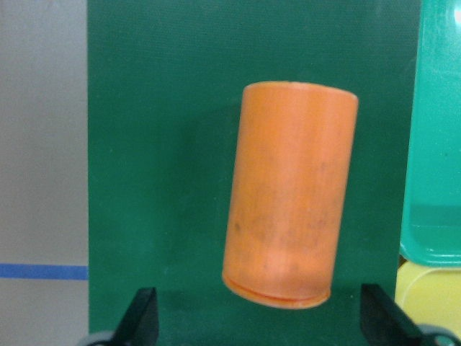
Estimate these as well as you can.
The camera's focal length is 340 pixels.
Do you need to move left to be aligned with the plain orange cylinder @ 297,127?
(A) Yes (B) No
B
